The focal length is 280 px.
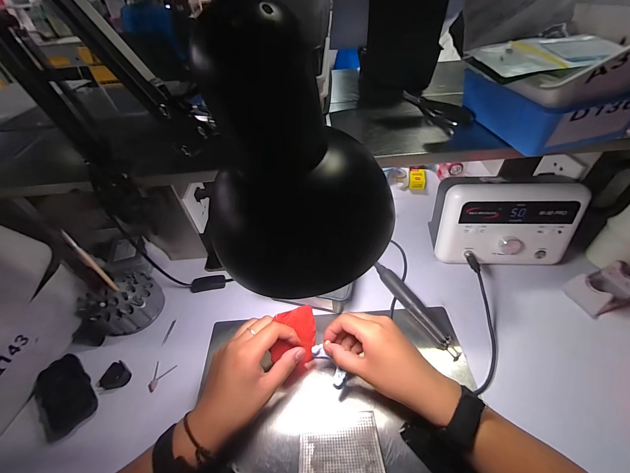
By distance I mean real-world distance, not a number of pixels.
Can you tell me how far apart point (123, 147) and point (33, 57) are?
109 mm

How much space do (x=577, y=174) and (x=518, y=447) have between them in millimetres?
452

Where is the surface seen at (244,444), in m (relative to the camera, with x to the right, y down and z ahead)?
(-0.087, 0.256, 0.346)

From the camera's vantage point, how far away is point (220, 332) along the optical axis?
18.94 inches

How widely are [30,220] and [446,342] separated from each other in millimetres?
850

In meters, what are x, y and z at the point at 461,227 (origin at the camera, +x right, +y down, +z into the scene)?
(0.252, -0.015, 0.483)

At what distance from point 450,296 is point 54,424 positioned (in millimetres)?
628

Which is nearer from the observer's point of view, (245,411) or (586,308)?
(245,411)

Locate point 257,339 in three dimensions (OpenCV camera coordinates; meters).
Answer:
(-0.069, 0.124, 0.340)

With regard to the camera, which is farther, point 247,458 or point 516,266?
point 516,266

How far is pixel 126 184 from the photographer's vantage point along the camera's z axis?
0.388 m

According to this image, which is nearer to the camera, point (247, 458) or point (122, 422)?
point (247, 458)

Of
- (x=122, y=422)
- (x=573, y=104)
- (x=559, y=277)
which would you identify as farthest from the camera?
(x=559, y=277)

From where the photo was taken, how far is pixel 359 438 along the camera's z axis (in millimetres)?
354

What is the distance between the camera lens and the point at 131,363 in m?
0.438

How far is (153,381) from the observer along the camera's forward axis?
16.55 inches

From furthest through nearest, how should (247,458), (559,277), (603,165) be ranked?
(559,277) → (603,165) → (247,458)

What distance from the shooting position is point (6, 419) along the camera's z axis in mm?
386

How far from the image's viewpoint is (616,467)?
0.339 meters

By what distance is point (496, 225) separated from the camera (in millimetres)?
473

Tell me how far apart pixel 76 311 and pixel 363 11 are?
683 mm

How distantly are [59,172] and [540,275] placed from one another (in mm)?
1293

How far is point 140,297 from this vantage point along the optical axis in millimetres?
468
